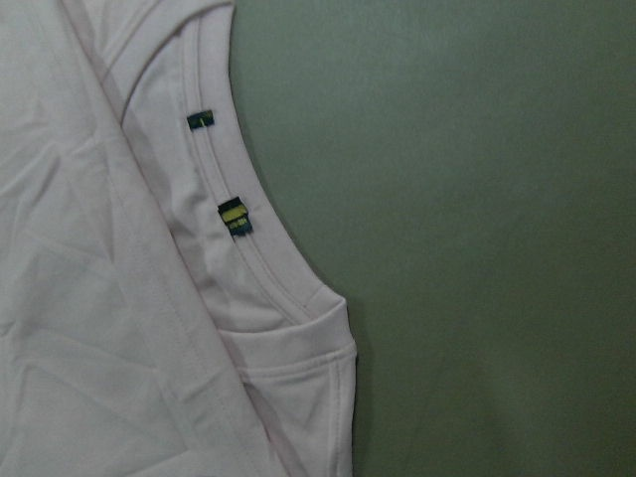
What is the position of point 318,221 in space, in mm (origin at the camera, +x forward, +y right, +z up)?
(208, 0, 7)

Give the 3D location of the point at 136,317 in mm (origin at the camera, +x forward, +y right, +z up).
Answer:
(214, -85, -37)

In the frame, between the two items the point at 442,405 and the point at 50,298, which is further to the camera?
the point at 50,298

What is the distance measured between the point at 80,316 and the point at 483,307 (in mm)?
186

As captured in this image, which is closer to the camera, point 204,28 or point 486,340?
point 486,340

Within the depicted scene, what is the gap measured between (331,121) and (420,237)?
0.215 feet

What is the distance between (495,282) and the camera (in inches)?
7.68

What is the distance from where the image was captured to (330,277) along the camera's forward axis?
0.676ft

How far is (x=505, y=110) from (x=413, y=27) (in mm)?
55

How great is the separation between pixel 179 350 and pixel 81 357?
0.052 m

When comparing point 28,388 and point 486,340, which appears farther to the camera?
point 28,388

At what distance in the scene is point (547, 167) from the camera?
0.193 meters

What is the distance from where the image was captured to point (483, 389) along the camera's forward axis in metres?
0.194

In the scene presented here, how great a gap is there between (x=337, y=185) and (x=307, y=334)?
0.068 meters

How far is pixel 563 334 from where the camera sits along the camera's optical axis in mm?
190

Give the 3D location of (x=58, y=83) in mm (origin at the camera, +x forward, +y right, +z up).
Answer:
(226, -128, 75)

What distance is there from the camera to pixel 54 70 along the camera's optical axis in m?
0.226

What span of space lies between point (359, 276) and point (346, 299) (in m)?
0.012

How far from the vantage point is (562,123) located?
0.193 metres

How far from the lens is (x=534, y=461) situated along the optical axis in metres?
0.189

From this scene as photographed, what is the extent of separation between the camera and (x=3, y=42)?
0.764ft
